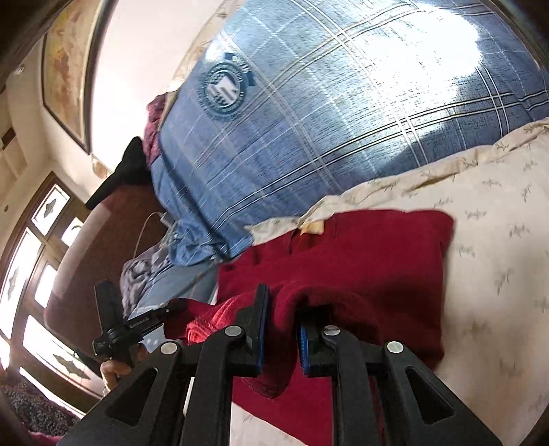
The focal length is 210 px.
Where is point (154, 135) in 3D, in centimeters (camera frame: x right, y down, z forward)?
(-40.4, -31.8, 54.6)

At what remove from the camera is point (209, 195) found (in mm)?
531

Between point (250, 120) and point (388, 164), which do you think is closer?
point (388, 164)

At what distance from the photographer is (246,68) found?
0.934ft

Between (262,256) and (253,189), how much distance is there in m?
0.142

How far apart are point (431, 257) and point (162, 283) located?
2.185 feet

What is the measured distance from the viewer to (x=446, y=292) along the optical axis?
0.130m

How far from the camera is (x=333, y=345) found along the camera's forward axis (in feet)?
0.227

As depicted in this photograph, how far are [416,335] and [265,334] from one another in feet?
0.399

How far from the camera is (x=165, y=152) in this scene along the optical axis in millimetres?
542

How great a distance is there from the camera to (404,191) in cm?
24.8

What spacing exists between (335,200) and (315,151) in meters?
0.087

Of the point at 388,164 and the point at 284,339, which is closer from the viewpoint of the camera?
the point at 284,339

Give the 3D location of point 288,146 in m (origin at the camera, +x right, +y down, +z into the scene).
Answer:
(0.017, -0.148, 0.341)

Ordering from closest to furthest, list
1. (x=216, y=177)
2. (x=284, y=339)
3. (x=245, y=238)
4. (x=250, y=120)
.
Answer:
1. (x=284, y=339)
2. (x=250, y=120)
3. (x=216, y=177)
4. (x=245, y=238)

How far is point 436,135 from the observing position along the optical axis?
20.0cm

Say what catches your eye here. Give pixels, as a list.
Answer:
- cushion (497, 240)
- dark wooden headboard (89, 260)

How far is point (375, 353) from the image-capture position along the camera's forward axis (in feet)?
0.213
